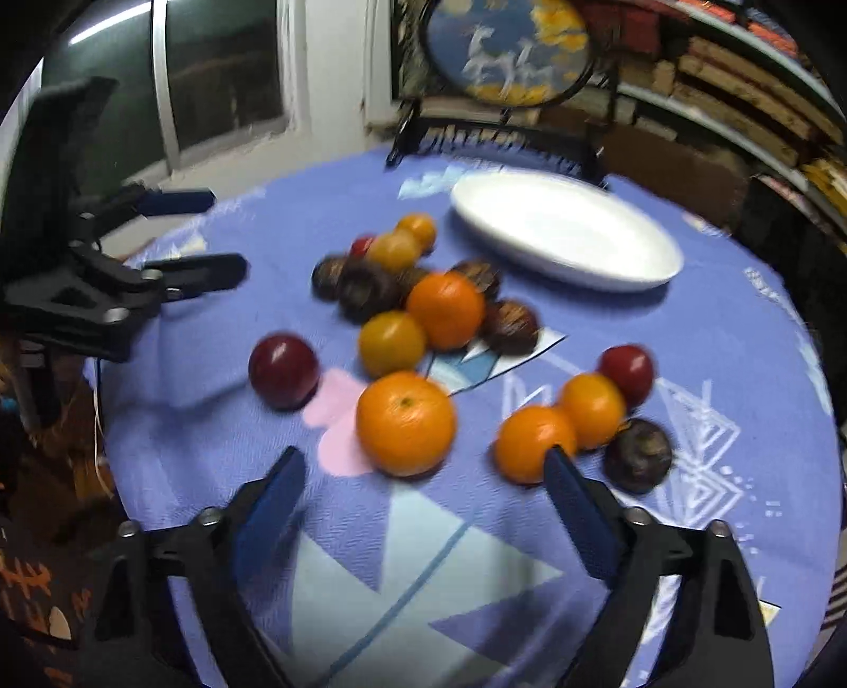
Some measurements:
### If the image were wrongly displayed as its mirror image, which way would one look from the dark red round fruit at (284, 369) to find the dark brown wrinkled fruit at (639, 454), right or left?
Left

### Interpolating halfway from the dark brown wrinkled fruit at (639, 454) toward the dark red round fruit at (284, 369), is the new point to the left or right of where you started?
Left

